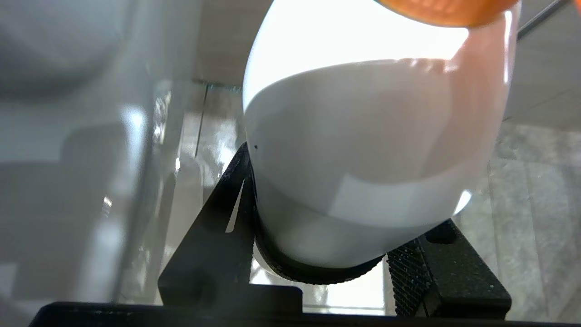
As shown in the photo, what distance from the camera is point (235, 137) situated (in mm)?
620

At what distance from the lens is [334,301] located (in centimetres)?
48.8

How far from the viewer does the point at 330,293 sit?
1.598 feet

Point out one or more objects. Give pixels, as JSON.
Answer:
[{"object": "cleaner", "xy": [363, 149]}]
